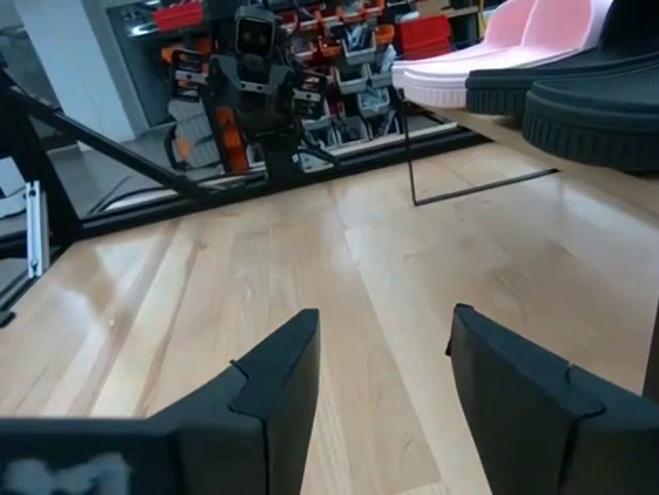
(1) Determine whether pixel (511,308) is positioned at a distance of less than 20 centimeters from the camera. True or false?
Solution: false
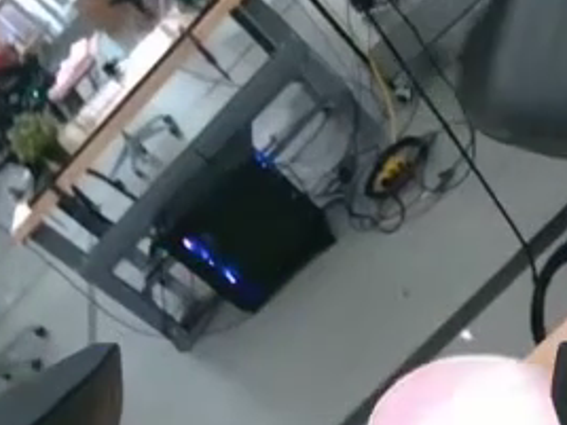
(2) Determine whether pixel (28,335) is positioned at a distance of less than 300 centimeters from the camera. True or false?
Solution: false
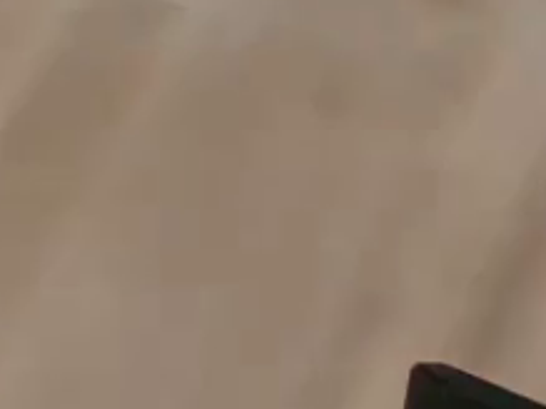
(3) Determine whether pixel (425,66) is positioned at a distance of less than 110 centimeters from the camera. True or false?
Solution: true
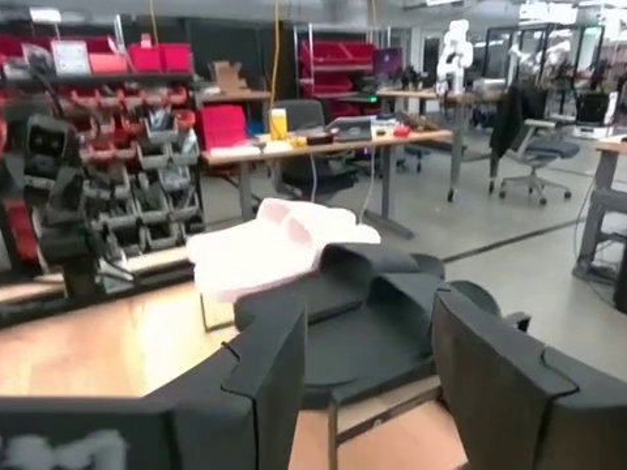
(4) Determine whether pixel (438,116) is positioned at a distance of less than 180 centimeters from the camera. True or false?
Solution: false
